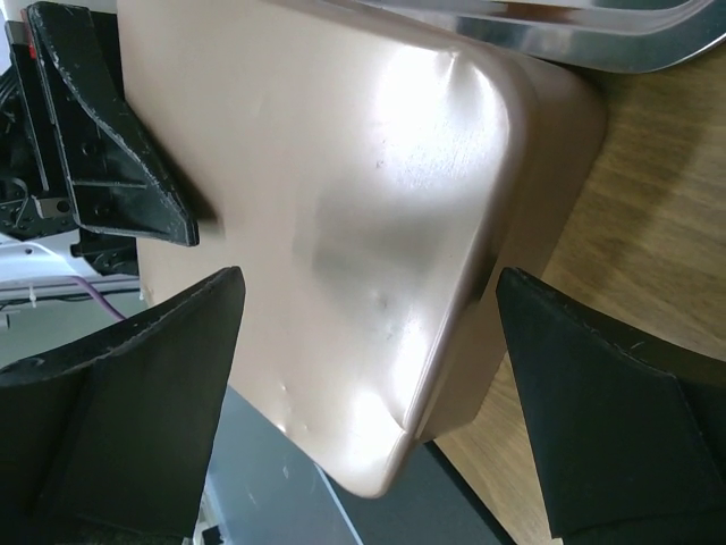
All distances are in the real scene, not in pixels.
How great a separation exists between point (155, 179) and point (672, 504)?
22.0 cm

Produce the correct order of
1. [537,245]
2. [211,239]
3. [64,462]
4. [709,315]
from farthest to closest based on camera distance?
1. [211,239]
2. [537,245]
3. [709,315]
4. [64,462]

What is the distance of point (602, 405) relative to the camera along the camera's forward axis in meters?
0.09

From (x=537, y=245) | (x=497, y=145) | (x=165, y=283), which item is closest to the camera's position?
(x=497, y=145)

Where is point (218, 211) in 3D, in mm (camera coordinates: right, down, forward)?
(-70, -30, 206)

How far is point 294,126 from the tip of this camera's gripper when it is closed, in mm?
74

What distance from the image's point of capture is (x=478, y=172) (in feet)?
0.38

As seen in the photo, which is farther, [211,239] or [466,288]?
[211,239]

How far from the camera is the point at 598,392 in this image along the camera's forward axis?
89mm

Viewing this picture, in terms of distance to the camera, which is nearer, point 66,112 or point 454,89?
point 454,89

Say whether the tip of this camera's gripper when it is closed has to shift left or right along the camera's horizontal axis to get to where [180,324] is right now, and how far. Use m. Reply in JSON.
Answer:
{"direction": "left", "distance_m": 0.044}

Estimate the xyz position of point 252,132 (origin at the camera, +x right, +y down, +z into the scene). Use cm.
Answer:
(-4.6, -5.6, 17.4)

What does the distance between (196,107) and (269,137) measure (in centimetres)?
5.7

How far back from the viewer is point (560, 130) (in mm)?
131

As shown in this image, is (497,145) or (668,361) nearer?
(668,361)

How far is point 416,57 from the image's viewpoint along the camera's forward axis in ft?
0.39

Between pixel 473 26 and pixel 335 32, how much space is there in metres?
0.09

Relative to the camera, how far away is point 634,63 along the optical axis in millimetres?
150

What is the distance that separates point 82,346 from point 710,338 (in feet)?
0.55

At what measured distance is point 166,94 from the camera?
0.704ft

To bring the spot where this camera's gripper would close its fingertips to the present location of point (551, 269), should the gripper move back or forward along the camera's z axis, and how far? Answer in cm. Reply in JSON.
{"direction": "forward", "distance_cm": 3.1}

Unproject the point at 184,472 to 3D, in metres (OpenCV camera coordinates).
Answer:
(-0.046, 0.050, 0.111)

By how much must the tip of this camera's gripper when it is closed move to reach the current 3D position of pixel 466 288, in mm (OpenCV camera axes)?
(30, -13, -21)

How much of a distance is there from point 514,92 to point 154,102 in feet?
0.62

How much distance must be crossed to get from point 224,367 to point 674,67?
0.18 m

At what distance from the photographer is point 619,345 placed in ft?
0.27

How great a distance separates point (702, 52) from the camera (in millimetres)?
134
